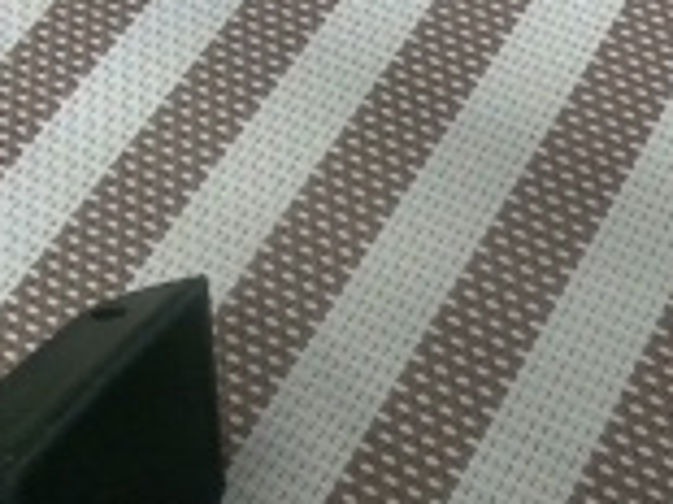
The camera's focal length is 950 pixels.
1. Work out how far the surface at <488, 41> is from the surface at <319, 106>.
Around 24 mm
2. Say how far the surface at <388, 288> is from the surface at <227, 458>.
Around 26 mm
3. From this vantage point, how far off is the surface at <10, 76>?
Around 132 mm
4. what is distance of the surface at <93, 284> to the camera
Around 117 mm
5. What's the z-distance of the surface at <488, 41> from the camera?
Around 123 mm
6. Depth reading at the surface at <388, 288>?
Around 110 mm
